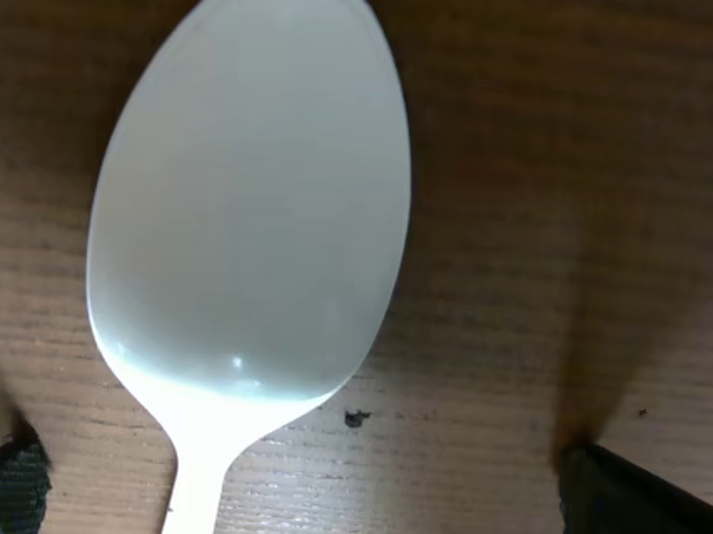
**Question:** Which has more distance from the camera: the surface at x=324, y=386 or the surface at x=328, y=90? Answer in a sentence.
**Answer:** Between the surface at x=328, y=90 and the surface at x=324, y=386, the one lying at greater depth is the surface at x=324, y=386.

**Question:** Which has more distance from the camera: the surface at x=139, y=504 or the surface at x=498, y=294? Answer in a sentence.
**Answer:** Between the surface at x=498, y=294 and the surface at x=139, y=504, the one lying at greater depth is the surface at x=139, y=504.

**Question:** From the surface at x=139, y=504, how far is the surface at x=324, y=386? Answer in a sentence.
**Answer:** The surface at x=139, y=504 and the surface at x=324, y=386 are 51 mm apart.

